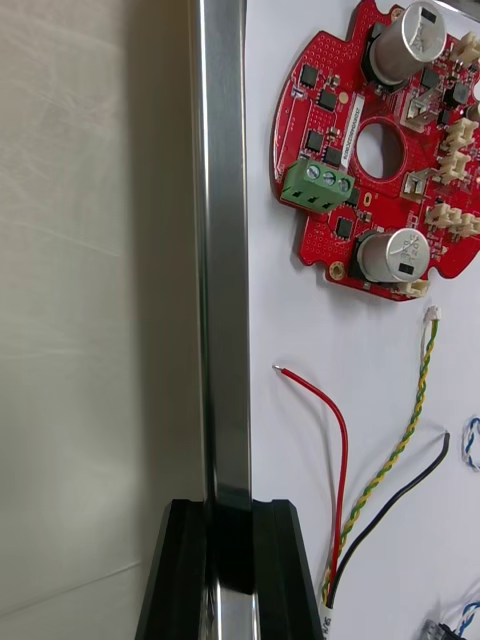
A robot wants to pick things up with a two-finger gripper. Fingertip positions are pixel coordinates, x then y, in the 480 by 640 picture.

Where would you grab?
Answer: [[299, 228], [326, 145]]

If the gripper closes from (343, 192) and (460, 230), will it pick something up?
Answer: No

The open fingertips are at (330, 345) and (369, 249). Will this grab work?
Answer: No

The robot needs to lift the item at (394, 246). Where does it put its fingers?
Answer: [[381, 310], [416, 216]]

